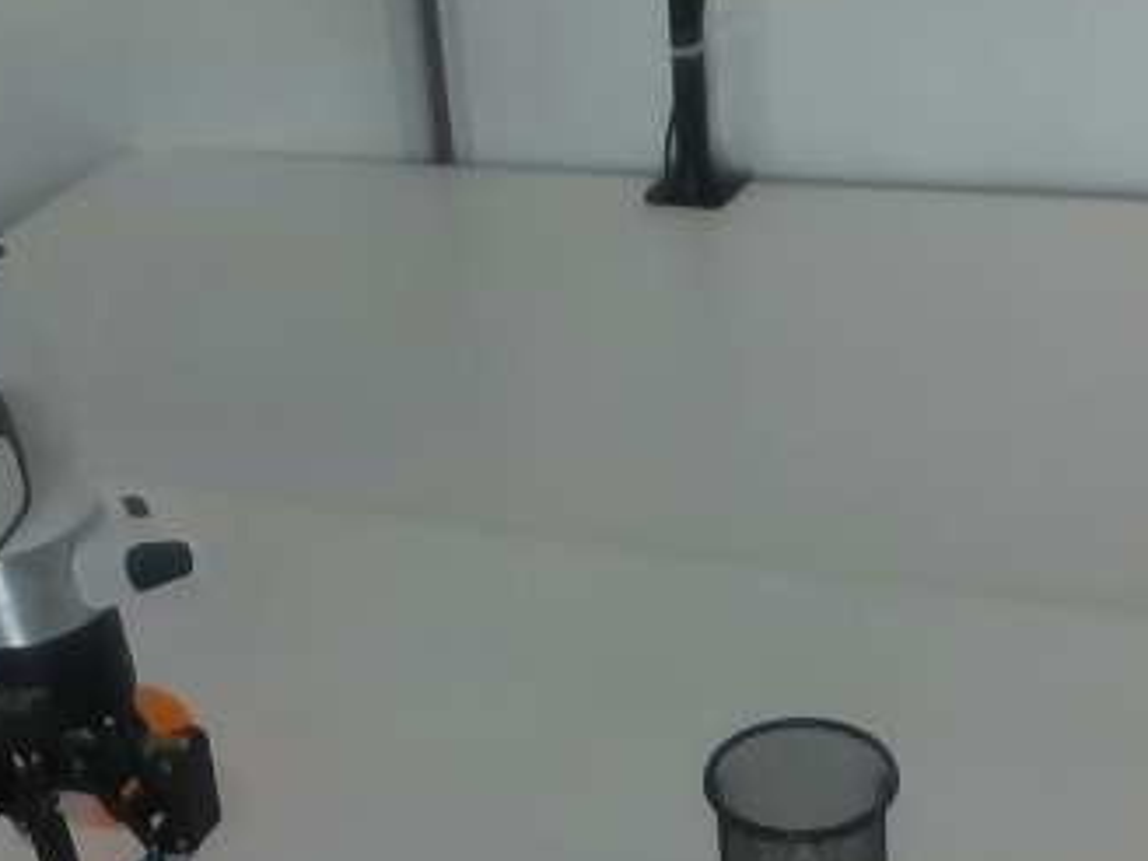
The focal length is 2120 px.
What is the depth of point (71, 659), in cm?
98.0
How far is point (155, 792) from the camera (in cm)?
104.5
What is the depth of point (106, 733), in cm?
101.2
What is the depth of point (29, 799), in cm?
105.6
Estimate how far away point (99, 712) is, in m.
1.000
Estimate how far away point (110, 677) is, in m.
1.001
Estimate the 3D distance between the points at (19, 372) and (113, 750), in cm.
20.1
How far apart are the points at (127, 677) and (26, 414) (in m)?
0.155
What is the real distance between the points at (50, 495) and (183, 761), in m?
0.147
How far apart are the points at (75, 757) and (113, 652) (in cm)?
5.7
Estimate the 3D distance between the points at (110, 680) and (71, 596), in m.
0.057
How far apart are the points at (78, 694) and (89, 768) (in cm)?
4.8
